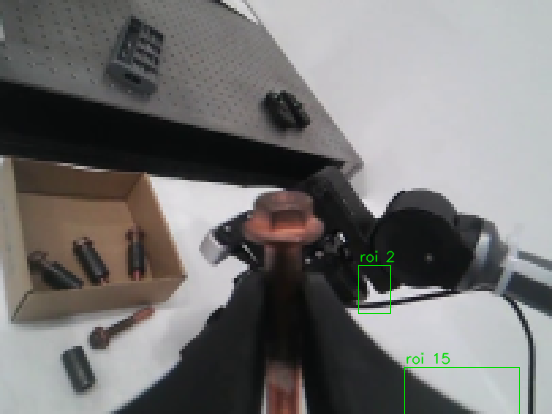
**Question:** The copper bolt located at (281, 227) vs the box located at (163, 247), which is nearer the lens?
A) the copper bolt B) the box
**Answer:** A

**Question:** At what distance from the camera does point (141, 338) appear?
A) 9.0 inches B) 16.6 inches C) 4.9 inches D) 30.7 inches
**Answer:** B

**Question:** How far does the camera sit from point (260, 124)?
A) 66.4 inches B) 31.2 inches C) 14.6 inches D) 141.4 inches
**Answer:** B

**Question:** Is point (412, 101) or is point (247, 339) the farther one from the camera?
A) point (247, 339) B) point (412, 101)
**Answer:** B

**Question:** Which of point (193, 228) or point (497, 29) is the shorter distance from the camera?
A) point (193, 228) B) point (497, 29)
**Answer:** A

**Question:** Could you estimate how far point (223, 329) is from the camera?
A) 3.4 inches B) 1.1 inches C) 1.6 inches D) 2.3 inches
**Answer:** A

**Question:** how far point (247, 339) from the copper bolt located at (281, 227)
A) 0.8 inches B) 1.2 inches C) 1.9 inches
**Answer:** B

